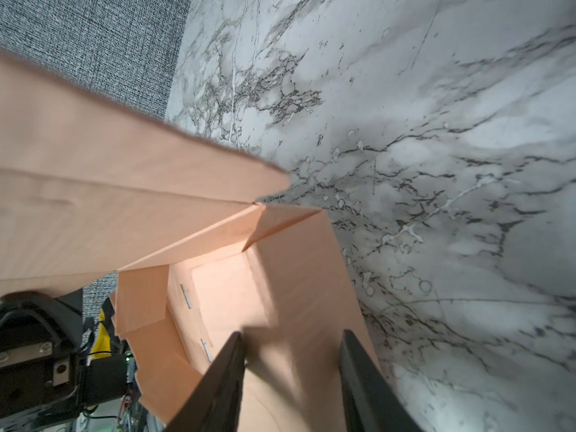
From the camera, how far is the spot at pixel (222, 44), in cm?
38.3 cm or so.
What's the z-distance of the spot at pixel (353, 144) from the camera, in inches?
It's 6.3 in away.
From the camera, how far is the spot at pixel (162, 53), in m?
That's 0.635 m.
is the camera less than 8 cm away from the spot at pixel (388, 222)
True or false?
false
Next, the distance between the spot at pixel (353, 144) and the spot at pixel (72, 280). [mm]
I'd say 185 mm.
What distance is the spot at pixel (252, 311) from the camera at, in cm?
Estimated at 9.1 cm.
